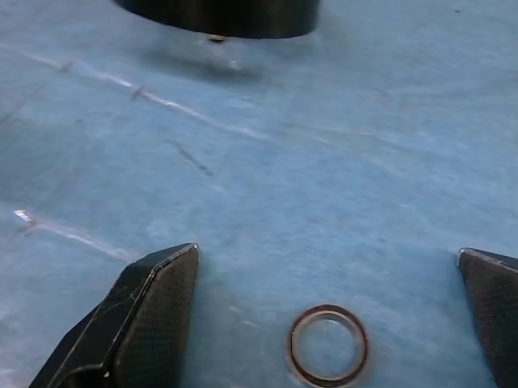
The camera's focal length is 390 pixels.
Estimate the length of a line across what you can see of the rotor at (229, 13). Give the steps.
Real size ≈ 7.0 cm
Edge pixels: (134, 13), (318, 13)
Size in pixels = 318 − 134 = 184 px
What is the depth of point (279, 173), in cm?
12.7
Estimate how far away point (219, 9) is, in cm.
12.9
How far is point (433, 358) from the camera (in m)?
0.10
